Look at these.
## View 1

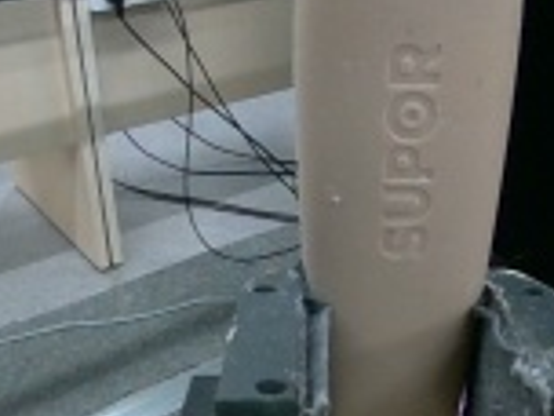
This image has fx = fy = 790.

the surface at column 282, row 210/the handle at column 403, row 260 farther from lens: The surface at column 282, row 210.
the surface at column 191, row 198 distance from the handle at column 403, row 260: 2.1 m.
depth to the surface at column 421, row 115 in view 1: 0.1 m.
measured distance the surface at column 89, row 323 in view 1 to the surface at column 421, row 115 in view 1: 1.7 m.
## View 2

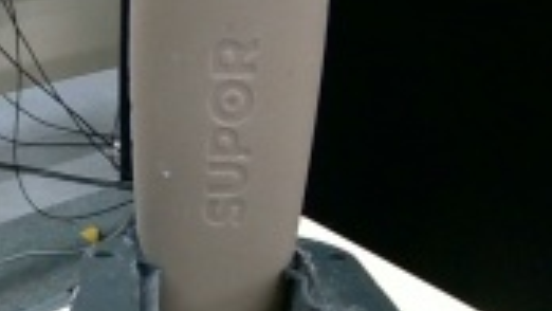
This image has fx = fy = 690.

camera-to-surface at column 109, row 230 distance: 1.8 m.
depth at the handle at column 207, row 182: 0.1 m.
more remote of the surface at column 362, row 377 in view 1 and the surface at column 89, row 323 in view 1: The surface at column 89, row 323 in view 1.
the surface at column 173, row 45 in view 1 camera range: 1.7 m.
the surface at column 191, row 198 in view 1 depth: 2.2 m.
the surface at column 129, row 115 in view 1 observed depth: 1.7 m.
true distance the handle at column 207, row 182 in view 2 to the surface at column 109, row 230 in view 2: 1.8 m.
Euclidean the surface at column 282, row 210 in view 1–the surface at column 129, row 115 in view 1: 0.6 m.
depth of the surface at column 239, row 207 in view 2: 0.1 m.
